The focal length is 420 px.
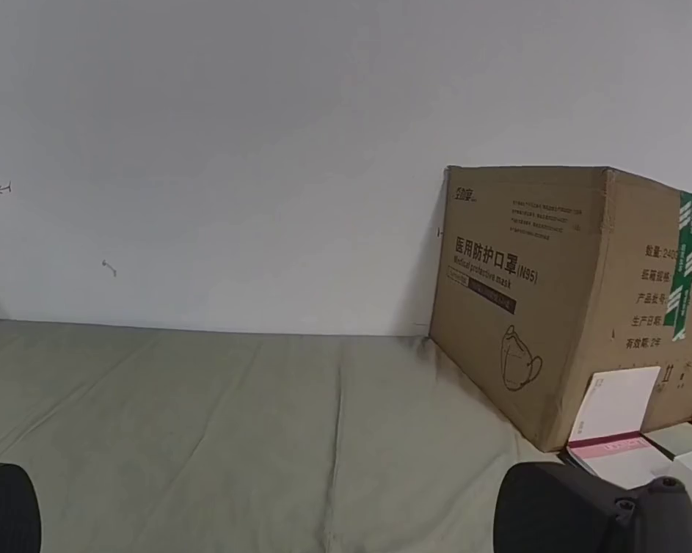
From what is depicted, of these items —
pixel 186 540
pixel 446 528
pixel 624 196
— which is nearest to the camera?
pixel 186 540

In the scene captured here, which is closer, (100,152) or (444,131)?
(100,152)

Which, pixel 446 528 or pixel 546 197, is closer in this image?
pixel 446 528

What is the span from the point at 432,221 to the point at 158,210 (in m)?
0.75

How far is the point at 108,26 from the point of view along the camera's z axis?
85.0 centimetres

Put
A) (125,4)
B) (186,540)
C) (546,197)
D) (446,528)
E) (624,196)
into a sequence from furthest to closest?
(125,4)
(546,197)
(624,196)
(446,528)
(186,540)

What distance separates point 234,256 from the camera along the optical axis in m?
1.07

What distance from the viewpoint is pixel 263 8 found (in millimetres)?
937

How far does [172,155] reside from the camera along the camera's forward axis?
97.4 cm

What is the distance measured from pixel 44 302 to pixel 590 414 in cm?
135.5

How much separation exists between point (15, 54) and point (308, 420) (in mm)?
1219

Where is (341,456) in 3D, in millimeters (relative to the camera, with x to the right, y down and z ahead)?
(1, 280, 616)

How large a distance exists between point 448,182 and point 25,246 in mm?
1218

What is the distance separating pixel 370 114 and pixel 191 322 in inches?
29.43

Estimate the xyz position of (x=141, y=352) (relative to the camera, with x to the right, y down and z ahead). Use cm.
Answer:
(-47.0, 18.1, 87.9)

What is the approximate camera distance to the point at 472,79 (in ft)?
3.60

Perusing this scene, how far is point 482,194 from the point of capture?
0.97m

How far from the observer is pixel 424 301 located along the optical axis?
122.3cm

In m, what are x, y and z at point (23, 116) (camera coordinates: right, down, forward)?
(-0.857, -0.449, 0.845)

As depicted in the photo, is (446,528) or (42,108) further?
(42,108)

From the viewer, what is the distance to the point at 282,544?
424 millimetres

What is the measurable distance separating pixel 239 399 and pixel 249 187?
21.70 inches

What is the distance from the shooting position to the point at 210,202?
1.02 metres
